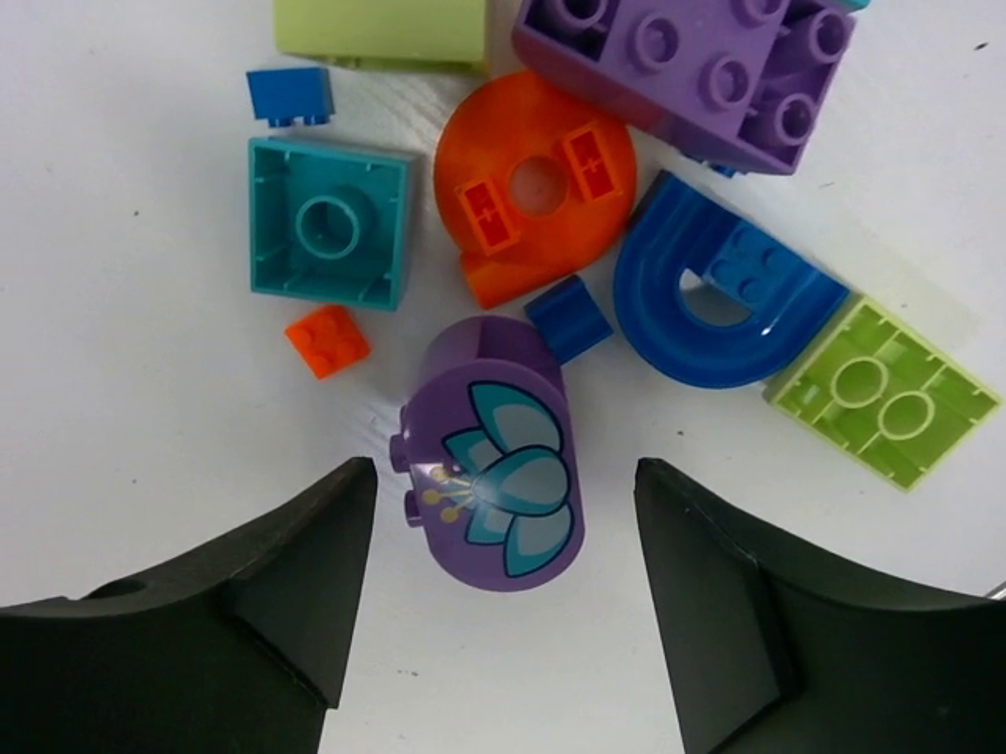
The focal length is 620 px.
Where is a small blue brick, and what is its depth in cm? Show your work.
Position in the image: (568, 318)
Edge pixels: (549, 289), (586, 349)
Size in pixels = √((586 - 549)² + (349 - 289)²) = 70 px
Physical size ≈ 1.7 cm
Distance from the camera = focal length × physical size / size in pixels = 620 × 1.7 / 70 = 15.1 cm
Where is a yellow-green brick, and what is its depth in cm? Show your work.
Position in the image: (420, 35)
Edge pixels: (275, 36), (486, 36)
Size in pixels = 486 - 275 = 211 px
Physical size ≈ 3.2 cm
Distance from the camera = focal length × physical size / size in pixels = 620 × 3.2 / 211 = 9.4 cm
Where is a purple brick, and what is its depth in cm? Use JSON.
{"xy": [725, 79], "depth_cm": 11.5}
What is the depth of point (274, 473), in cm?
17.7
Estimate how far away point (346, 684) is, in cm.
21.1
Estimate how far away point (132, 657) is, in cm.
5.5
